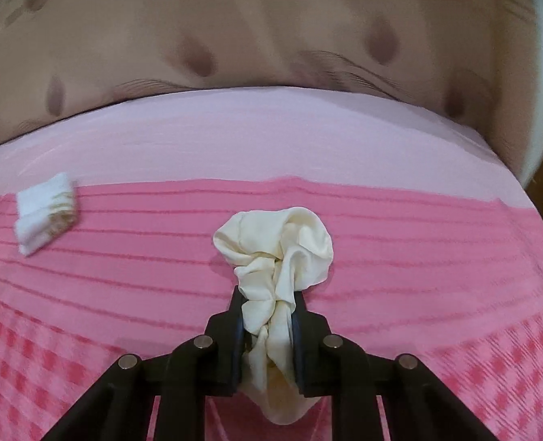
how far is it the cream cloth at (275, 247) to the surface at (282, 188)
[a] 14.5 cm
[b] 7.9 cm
[b]
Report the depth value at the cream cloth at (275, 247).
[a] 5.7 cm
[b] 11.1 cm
[b]
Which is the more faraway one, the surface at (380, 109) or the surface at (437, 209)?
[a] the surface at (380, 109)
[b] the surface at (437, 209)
[a]
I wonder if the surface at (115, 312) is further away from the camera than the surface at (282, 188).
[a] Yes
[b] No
[b]
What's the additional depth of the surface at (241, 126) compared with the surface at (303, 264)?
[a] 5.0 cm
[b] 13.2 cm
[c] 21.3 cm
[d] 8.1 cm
[b]
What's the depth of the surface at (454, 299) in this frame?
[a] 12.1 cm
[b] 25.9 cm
[a]
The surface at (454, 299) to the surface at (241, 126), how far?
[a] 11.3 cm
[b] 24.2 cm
[b]
